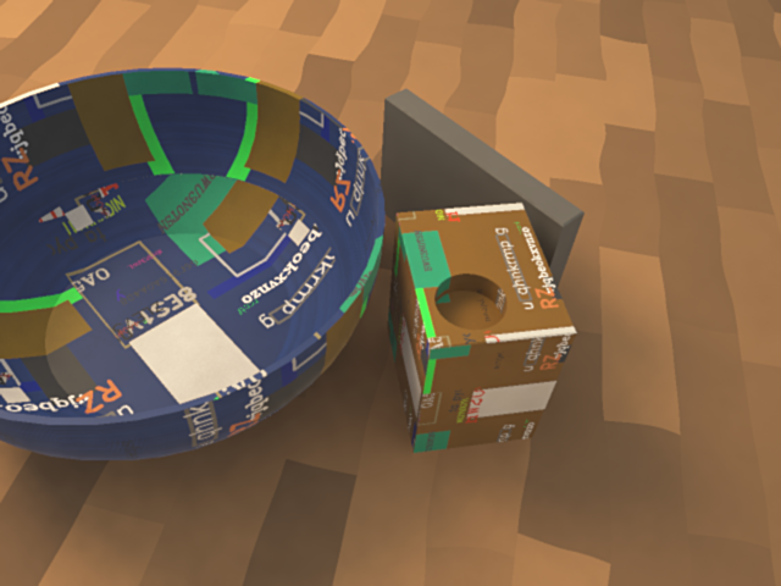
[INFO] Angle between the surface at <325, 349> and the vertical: 4 deg
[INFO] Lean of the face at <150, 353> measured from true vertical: 90 deg
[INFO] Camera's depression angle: 50 deg
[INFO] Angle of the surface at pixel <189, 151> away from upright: 32 deg
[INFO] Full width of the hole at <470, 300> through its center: 0.027 meters
